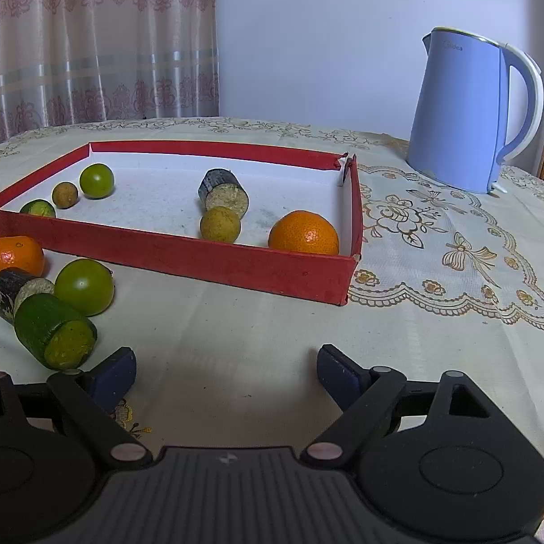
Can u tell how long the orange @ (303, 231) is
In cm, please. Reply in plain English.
The longest visible dimension of the orange @ (303, 231) is 4.0 centimetres.

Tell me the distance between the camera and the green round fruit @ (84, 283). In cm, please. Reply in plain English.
The z-distance from the camera to the green round fruit @ (84, 283) is 17.4 centimetres.

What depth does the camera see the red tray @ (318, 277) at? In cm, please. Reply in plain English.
The range from the camera to the red tray @ (318, 277) is 18.5 centimetres.

